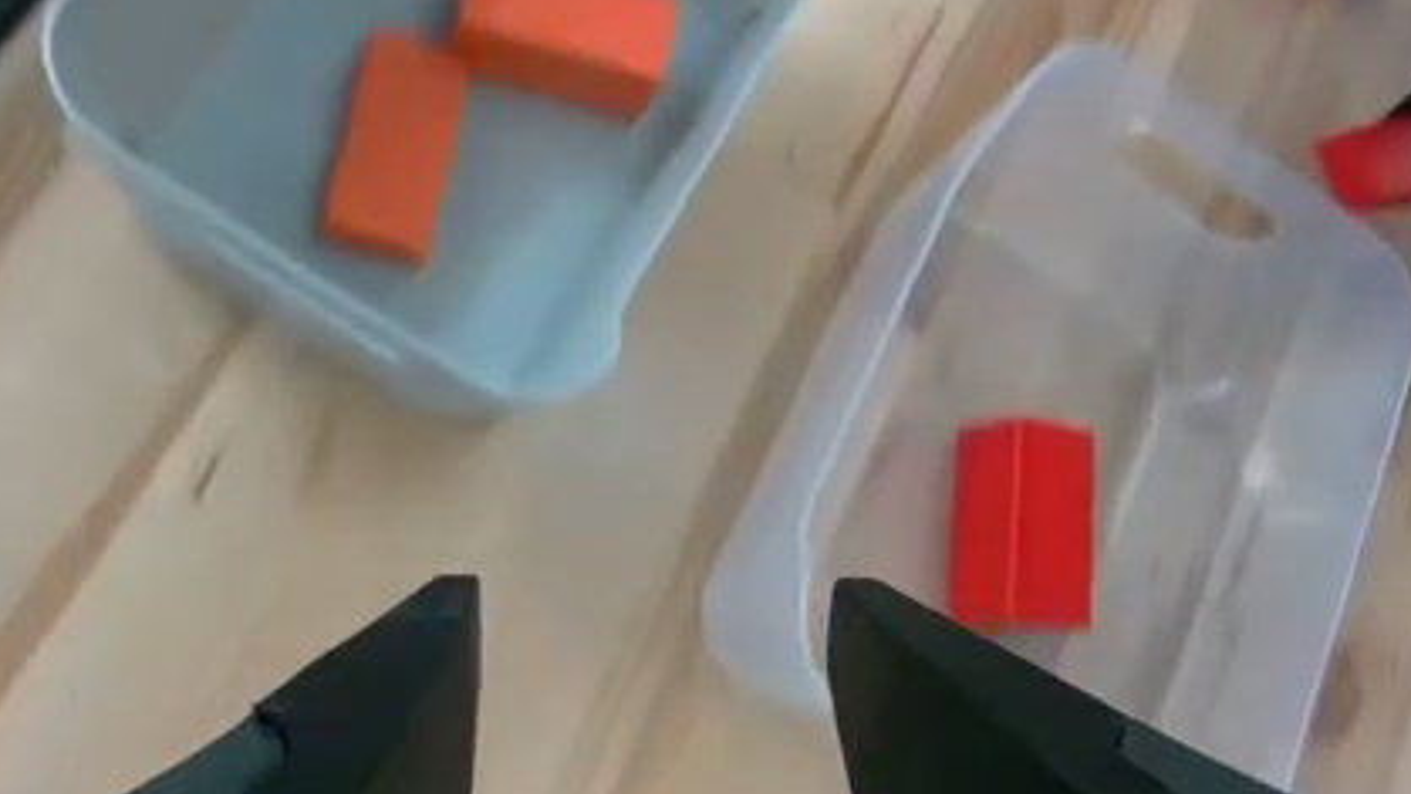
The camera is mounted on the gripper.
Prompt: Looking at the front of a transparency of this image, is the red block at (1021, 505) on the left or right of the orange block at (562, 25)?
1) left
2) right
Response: 2

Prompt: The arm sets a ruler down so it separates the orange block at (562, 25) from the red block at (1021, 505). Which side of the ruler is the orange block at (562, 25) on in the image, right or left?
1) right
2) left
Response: 2

